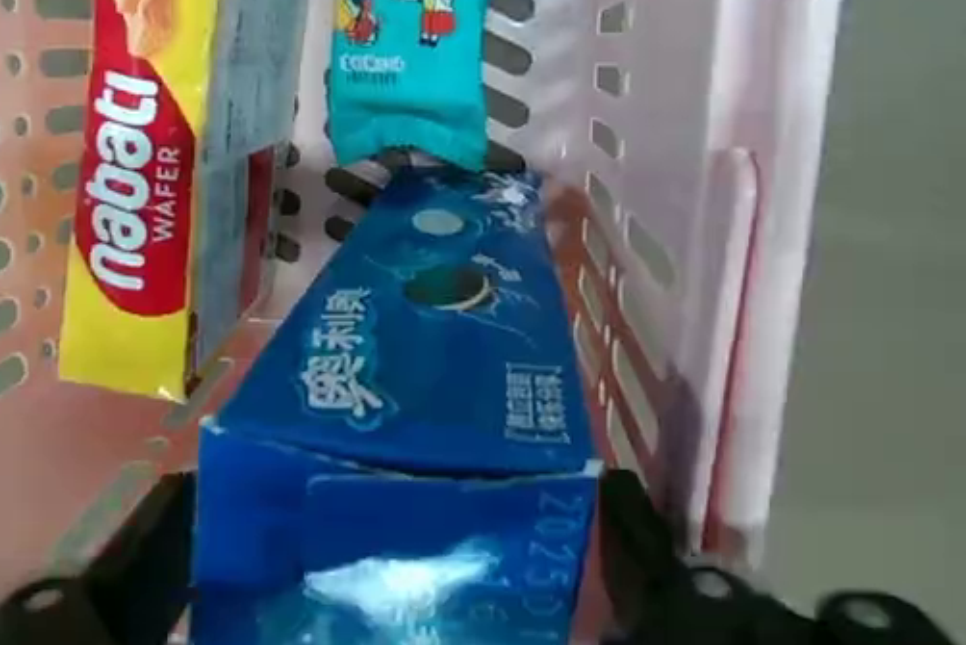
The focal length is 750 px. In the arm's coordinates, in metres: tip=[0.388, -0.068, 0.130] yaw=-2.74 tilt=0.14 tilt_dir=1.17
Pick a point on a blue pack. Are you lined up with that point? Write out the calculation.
Blue pack: pixel (385, 584)
Spot straight below the gripper: (406, 482)
Offset right in the image ≈ 0.005 m, after correcting for the viewing angle (in raw pixels, the point is left of the landing spot)
Offset up in the image ≈ 0.015 m, after correcting for the viewing angle (in raw pixels, the point is below the landing spot)
Image right, in the arm's axes = (cos(yaw), sin(yaw)) = (cos(-2.74), sin(-2.74)) = (-0.920, -0.391)
Image up, in the arm's axes = (-sin(yaw), cos(yaw)) = (0.391, -0.920)
Move = offset right × image right + offset up × image up = 0.005 × (-0.920, -0.391) + 0.015 × (0.391, -0.920) = (0.001, -0.016) m
Target = tip + move = (0.388, -0.068) + (0.001, -0.016) = (0.389, -0.084) m
Distance to move = √(0.001² + (-0.016)²) = 0.016 m
Lined up (within 0.02 m)? 0.016 < 0.02, so yes
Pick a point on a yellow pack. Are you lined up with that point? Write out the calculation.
Yellow pack: pixel (139, 170)
Spot straight below the gripper: (406, 482)
Offset right in the image ≈ -0.070 m
Offset up in the image ≈ 0.061 m
Image right, in the arm's axes = (cos(yaw), sin(yaw)) = (cos(-2.74), sin(-2.74)) = (-0.920, -0.391)
Image up, in the arm's axes = (-sin(yaw), cos(yaw)) = (0.391, -0.920)
Move = offset right × image right + offset up × image up = -0.070 × (-0.920, -0.391) + 0.061 × (0.391, -0.920) = (0.088, -0.029) m
Target = tip + move = (0.388, -0.068) + (0.088, -0.029) = (0.476, -0.097) m
Distance to move = √(0.088² + (-0.029)²) = 0.093 m
Lined up (within 0.02 m)? 0.093 ≥ 0.02, so no
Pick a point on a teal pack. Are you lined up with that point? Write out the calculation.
Teal pack: pixel (412, 43)
Spot straight below the gripper: (406, 482)
Offset right in the image ≈ -0.011 m
Offset up in the image ≈ 0.092 m
Image right, in the arm's axes = (cos(yaw), sin(yaw)) = (cos(-2.74), sin(-2.74)) = (-0.920, -0.391)
Image up, in the arm's axes = (-sin(yaw), cos(yaw)) = (0.391, -0.920)
Move = offset right × image right + offset up × image up = -0.011 × (-0.920, -0.391) + 0.092 × (0.391, -0.920) = (0.046, -0.080) m
Target = tip + move = (0.388, -0.068) + (0.046, -0.080) = (0.434, -0.148) m
Distance to move = √(0.046² + (-0.080)²) = 0.092 m
Lined up (within 0.02 m)? 0.092 ≥ 0.02, so no
